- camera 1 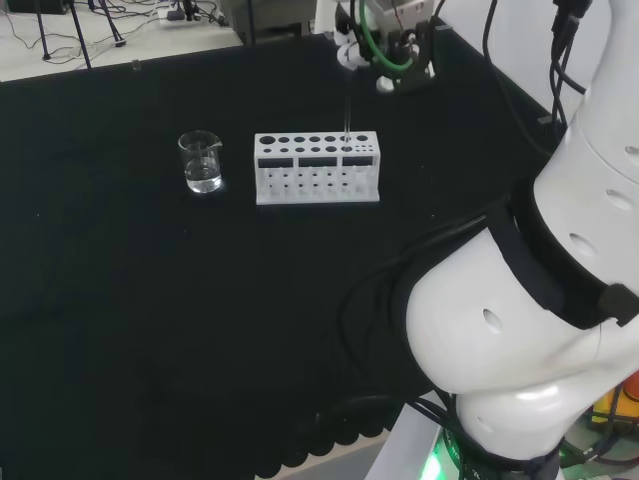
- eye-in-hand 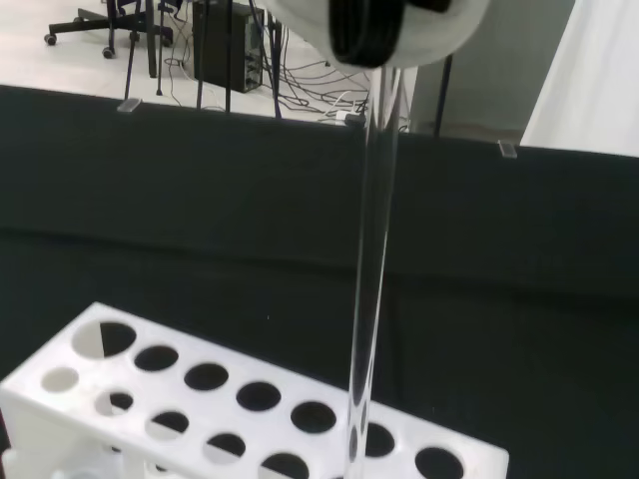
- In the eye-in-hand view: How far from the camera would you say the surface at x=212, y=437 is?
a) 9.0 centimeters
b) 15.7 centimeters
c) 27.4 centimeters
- c
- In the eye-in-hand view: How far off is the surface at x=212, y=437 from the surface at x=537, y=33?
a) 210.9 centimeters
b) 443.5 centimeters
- a
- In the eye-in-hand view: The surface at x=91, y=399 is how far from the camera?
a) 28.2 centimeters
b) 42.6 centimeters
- a
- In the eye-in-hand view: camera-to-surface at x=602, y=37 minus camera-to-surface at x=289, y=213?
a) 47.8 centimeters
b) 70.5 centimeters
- b
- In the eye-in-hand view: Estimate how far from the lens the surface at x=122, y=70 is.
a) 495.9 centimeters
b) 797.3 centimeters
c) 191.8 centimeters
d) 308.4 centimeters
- d
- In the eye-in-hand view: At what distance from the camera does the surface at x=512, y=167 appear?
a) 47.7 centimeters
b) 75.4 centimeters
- b
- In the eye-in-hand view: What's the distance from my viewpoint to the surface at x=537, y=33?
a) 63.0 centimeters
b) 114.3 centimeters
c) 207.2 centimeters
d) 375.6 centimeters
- c
